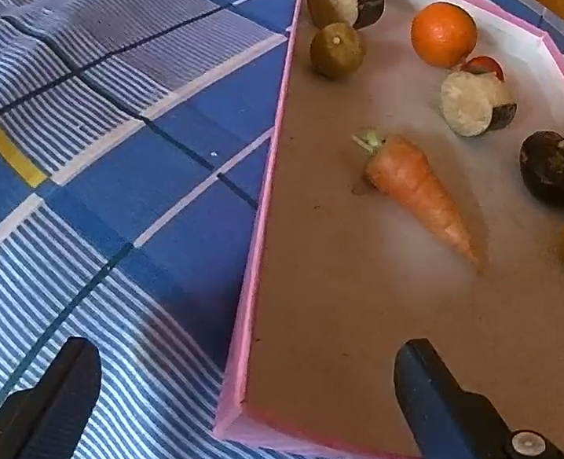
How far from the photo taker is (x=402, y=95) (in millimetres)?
238

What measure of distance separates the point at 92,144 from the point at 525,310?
0.593 ft

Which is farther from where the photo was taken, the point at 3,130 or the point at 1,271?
the point at 3,130

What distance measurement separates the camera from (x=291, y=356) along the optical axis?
0.141 m

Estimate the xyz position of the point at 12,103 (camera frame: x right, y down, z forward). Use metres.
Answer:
(-0.106, -0.049, 0.165)

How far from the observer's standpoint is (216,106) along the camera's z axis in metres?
0.196

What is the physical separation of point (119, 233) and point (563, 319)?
7.08 inches

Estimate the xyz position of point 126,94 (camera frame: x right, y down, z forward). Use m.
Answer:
(-0.064, -0.055, 0.186)

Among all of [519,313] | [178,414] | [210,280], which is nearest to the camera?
[178,414]

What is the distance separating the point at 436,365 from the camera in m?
0.101

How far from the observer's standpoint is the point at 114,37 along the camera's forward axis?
20.7 cm

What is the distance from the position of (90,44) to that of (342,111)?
0.395 ft

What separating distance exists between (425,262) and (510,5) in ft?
1.216

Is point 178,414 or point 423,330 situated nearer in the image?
point 178,414

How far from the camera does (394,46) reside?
269 mm

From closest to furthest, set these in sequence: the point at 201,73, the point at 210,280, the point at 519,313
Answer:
the point at 210,280, the point at 519,313, the point at 201,73

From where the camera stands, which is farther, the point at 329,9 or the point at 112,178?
the point at 329,9

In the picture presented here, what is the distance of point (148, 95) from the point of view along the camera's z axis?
0.623 feet

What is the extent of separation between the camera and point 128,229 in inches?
5.94

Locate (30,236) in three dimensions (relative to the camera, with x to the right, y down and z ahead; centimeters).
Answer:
(-8.1, 0.3, 14.2)

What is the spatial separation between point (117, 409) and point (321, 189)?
0.107 metres

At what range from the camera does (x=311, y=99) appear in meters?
0.214

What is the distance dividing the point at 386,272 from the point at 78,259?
10.4 centimetres
